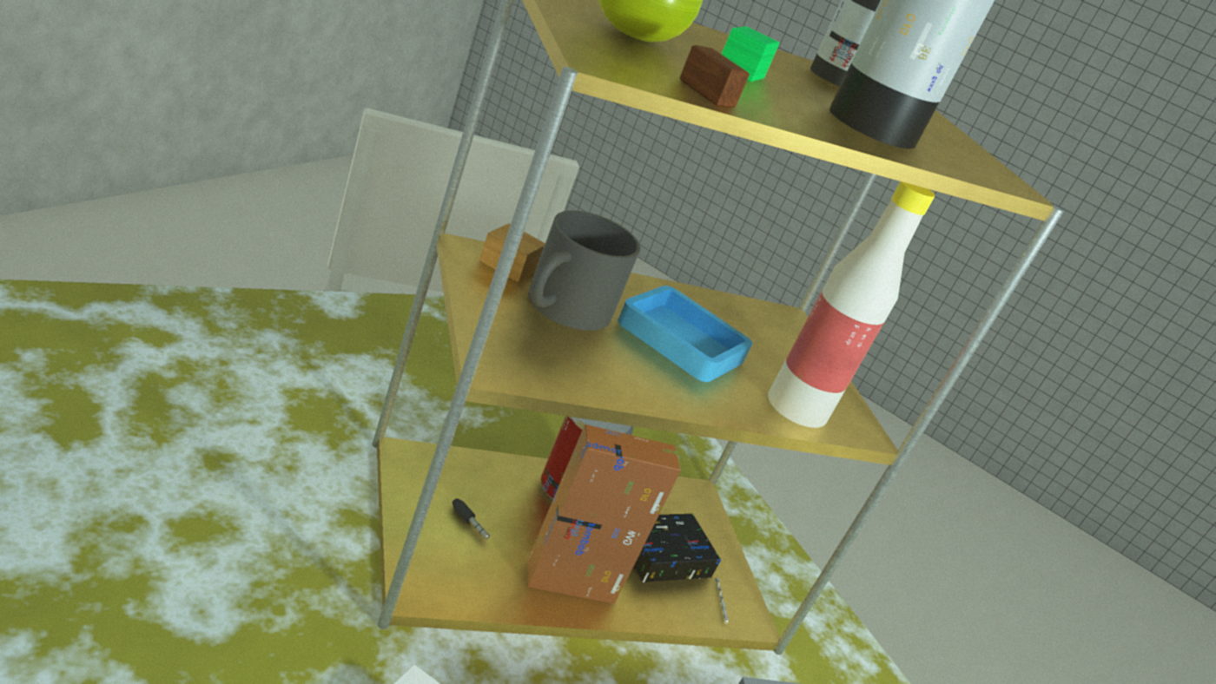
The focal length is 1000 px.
Query: the box at (677, 550) further from lens than the bottle at (848, 314)
Result: yes
Query: depth from camera for pixel (651, 508)
Answer in inches. Roughly is fine.
Result: 37
Query: What is the depth value of pixel (753, 512) (inches)? Roughly is fine.
Result: 49
Query: From the camera, how far is pixel (732, 506) (inches)? Roughly is fine.
Result: 49
Query: What's the distance from my viewpoint to the tray at (684, 332) (inches)? Roughly is fine.
Result: 38
Query: Is distance camera to the block at (523, 257) smaller than 60 in?
Result: yes
Query: Could you tell me how far apart the tray at (684, 332) and the box at (677, 550) really are (inches)? Roughly is fine.
Result: 10
